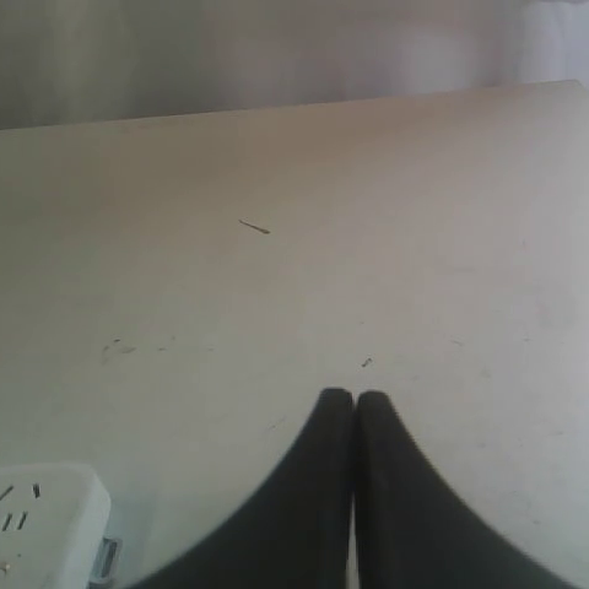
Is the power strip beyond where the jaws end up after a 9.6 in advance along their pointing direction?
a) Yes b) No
b)
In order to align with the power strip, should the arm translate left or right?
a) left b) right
a)
